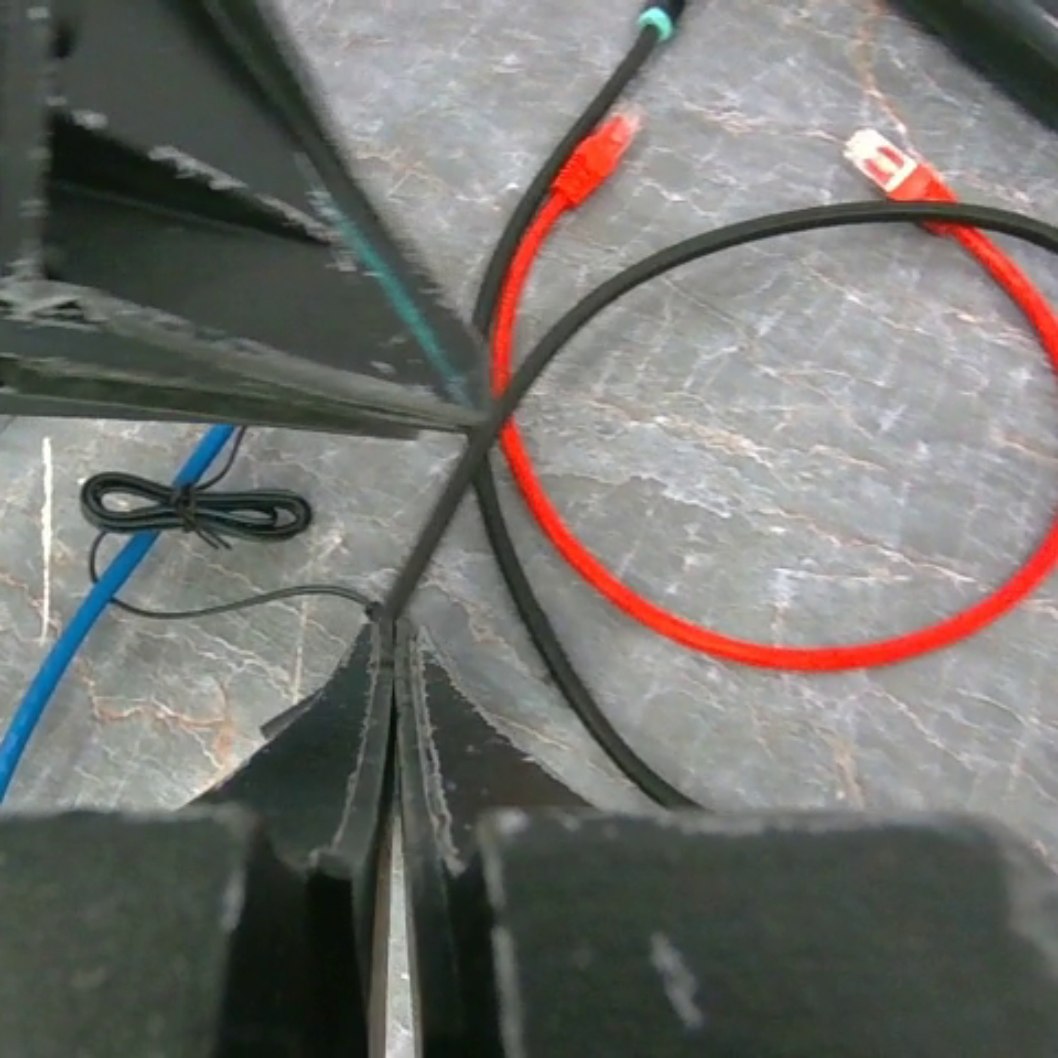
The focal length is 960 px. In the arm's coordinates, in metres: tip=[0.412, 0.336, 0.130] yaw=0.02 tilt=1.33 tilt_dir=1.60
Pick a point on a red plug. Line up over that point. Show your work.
Red plug: at (587, 170)
Where the gripper would land: (426, 785)
Error right in the image: about 0.058 m
Error up in the image: about 0.202 m
Image right, in the arm's axes = (cos(yaw), sin(yaw)) = (cos(0.02), sin(0.02)) = (1.000, 0.020)
Image up, in the arm's axes = (-sin(yaw), cos(yaw)) = (-0.020, 1.000)
Move = error right * image right + error up * image up = 0.058 * (1.000, 0.020) + 0.202 * (-0.020, 1.000) = (0.054, 0.203) m
New position = tip + move = (0.412, 0.336) + (0.054, 0.203) = (0.466, 0.539) m
Length of the move = sqrt(0.054^2 + 0.203^2) = 0.210 m
Lined up to begin with (within 0.02 m)? 0.210 >= 0.02, so no
